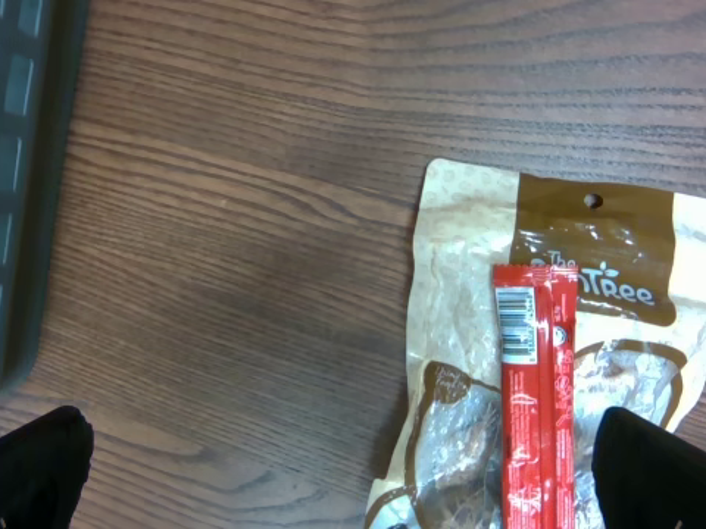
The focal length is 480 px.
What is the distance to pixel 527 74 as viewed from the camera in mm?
233

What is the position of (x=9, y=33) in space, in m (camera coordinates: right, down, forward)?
(-0.148, -0.100, 0.198)

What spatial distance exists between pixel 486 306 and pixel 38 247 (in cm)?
24.0

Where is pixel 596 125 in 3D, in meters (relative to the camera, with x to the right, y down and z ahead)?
(0.115, -0.066, 0.230)

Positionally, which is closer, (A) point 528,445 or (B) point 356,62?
(A) point 528,445

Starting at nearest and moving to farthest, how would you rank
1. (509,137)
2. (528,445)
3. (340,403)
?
(528,445) < (509,137) < (340,403)

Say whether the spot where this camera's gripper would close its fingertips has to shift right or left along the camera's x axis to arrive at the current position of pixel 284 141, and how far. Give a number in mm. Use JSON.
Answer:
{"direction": "left", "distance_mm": 31}

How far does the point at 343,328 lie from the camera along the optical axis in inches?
10.01

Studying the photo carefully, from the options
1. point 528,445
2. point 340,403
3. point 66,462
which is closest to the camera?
point 66,462

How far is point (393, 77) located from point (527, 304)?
0.422 ft

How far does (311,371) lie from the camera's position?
0.847 feet

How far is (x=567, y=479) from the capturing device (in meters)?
0.207

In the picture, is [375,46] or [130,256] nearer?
[375,46]

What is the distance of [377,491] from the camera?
0.781 ft

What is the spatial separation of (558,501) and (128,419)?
0.232m

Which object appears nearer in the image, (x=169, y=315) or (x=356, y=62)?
(x=356, y=62)

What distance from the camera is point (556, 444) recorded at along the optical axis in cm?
20.7

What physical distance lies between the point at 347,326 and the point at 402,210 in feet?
0.220

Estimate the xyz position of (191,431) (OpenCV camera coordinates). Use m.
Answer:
(-0.093, 0.096, 0.271)

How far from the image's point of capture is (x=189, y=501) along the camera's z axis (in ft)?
0.902

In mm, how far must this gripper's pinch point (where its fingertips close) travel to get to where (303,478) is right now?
190

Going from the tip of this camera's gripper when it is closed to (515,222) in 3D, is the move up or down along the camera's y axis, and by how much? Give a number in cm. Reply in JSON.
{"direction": "up", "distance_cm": 5.3}

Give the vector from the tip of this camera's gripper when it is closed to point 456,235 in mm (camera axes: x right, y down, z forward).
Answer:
(52, -47, 127)

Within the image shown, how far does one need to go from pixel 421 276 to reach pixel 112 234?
176mm

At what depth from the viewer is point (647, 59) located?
0.225 m

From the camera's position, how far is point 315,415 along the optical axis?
0.260 metres

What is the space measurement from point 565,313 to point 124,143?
0.243 meters
